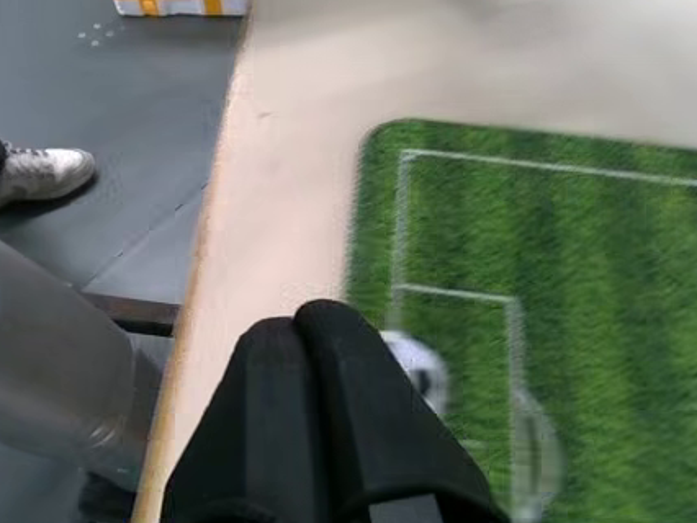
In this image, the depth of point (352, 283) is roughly 165 mm.
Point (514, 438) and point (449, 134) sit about 90 mm from each other.
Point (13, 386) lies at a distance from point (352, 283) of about 266 mm.
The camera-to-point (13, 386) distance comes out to 341 mm.
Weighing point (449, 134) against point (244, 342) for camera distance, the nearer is point (244, 342).
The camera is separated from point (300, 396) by 72 mm.
